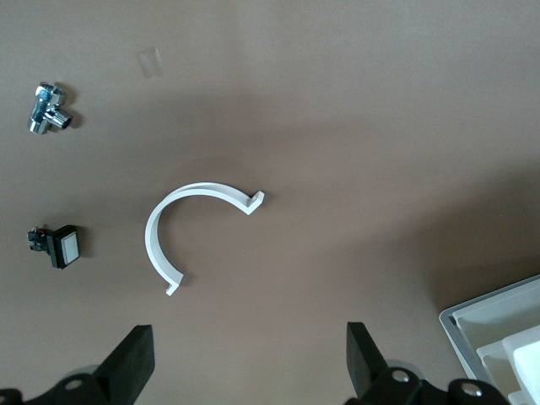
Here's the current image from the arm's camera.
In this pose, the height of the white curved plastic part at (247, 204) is 2.0 cm.
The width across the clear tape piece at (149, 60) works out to 2.2 cm.
